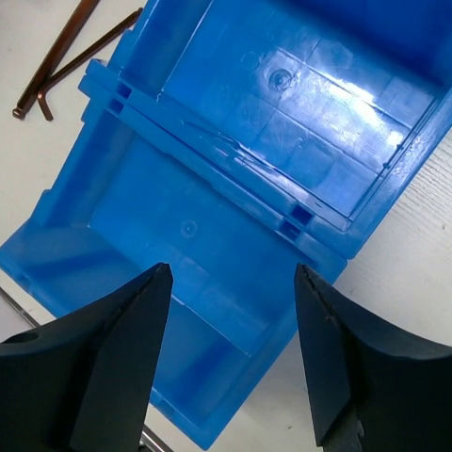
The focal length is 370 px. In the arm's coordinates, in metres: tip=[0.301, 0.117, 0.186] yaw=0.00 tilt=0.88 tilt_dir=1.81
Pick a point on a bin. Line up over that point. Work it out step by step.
Bin: pixel (201, 152)
Where the gripper would land: (296, 243)
Error right in the image: about -0.040 m
Error up in the image: about 0.060 m
Image right, in the arm's axes = (cos(yaw), sin(yaw)) = (cos(0.00), sin(0.00)) = (1.000, 0.000)
Image up, in the arm's axes = (-sin(yaw), cos(yaw)) = (0.000, 1.000)
Move = error right * image right + error up * image up = -0.040 * (1.000, 0.000) + 0.060 * (0.000, 1.000) = (-0.040, 0.060) m
Target = tip + move = (0.301, 0.117) + (-0.040, 0.060) = (0.261, 0.177) m
Length of the move = sqrt((-0.040)^2 + 0.060^2) = 0.072 m
Lined up before moving (within 0.02 m)? 0.072 >= 0.02, so no
